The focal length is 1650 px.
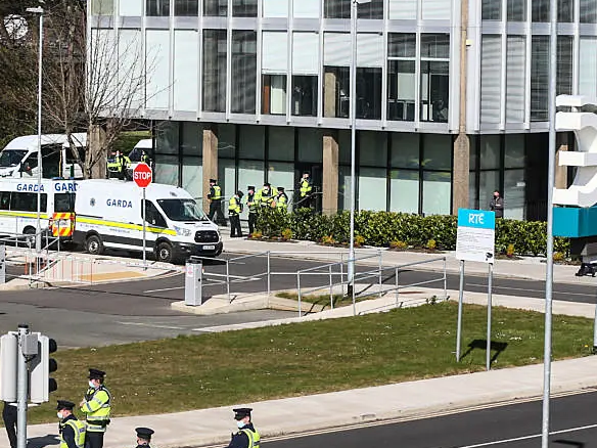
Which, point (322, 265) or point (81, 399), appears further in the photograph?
point (322, 265)

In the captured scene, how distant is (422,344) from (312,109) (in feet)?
77.8

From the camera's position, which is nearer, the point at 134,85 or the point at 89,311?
the point at 89,311

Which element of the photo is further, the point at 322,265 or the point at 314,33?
the point at 314,33

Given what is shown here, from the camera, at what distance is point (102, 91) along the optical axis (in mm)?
63083

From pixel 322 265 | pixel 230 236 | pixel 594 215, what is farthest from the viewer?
pixel 230 236

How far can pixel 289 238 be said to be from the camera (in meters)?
57.1

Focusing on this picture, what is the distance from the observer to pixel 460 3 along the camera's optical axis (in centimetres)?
5559

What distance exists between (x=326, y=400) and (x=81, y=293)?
15.5 metres

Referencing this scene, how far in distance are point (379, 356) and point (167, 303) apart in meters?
9.22

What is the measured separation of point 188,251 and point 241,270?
194cm

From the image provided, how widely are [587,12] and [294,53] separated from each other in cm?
1039

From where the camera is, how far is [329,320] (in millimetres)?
38625

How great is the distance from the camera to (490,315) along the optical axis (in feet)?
111

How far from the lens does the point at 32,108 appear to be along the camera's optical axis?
230 ft

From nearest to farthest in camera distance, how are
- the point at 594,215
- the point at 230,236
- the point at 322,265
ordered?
the point at 594,215
the point at 322,265
the point at 230,236

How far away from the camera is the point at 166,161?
64670mm

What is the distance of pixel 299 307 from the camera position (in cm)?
4106

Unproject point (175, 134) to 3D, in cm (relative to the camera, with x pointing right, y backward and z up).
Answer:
(-478, -6402, 348)

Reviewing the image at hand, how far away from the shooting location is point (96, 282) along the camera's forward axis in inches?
1822

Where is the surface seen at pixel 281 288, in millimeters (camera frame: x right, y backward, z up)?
(-459, -44892, -1764)

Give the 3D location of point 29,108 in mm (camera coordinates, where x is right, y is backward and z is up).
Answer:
(-11584, -70630, 4954)

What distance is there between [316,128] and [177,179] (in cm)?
724
